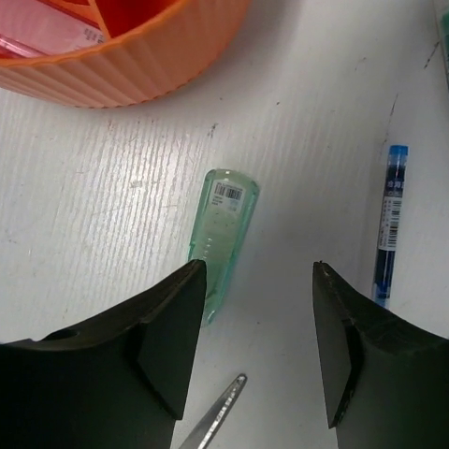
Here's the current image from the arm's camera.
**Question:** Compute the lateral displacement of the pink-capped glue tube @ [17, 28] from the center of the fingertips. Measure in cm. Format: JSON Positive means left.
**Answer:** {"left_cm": 8.5}

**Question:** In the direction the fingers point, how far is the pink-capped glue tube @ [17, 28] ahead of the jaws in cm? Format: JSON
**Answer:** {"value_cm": 5.4}

